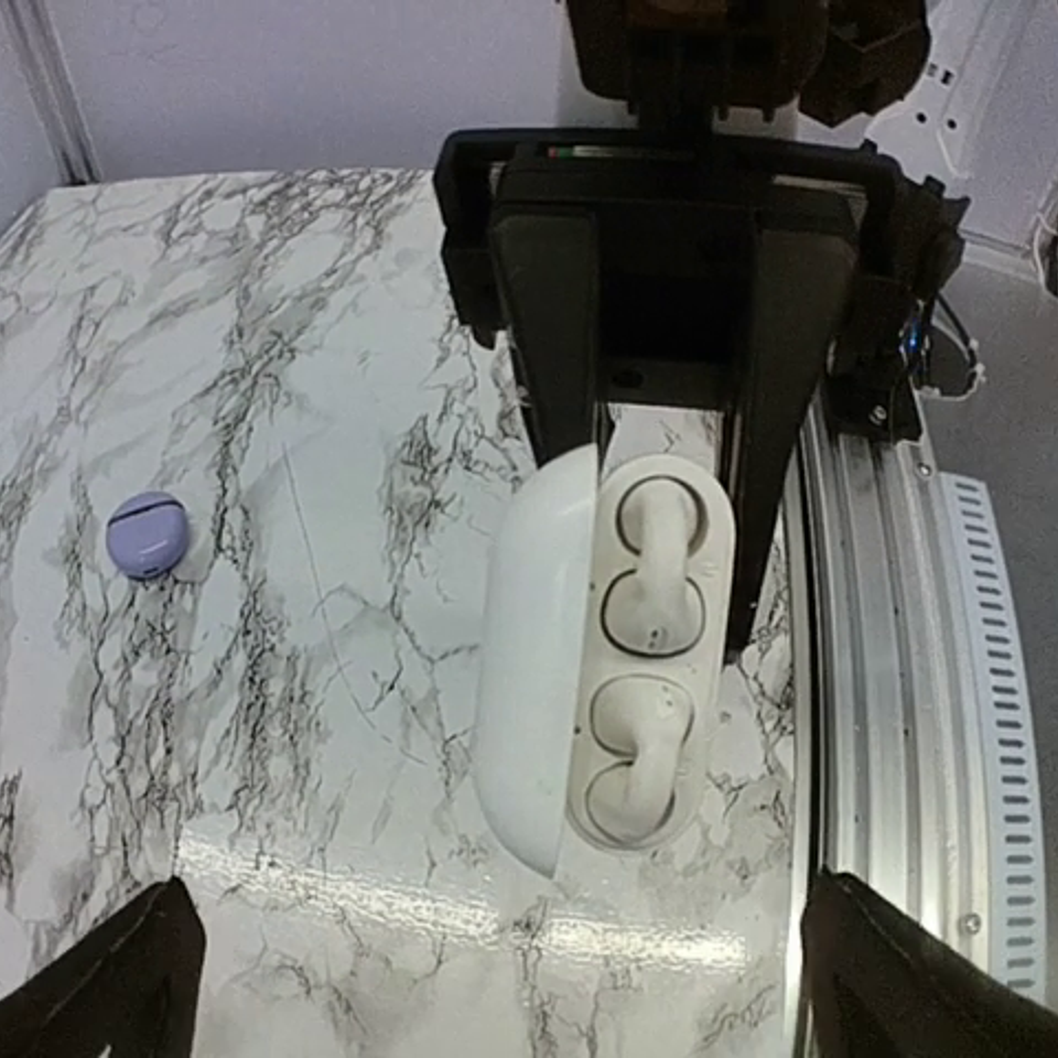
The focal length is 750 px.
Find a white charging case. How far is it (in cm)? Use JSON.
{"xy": [536, 662], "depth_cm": 10.0}
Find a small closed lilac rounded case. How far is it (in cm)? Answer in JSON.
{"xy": [146, 534], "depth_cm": 37.3}
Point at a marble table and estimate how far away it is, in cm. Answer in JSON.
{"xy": [327, 331], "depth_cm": 48.5}
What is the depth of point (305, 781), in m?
0.323
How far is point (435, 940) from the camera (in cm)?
28.4
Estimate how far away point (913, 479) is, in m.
0.416
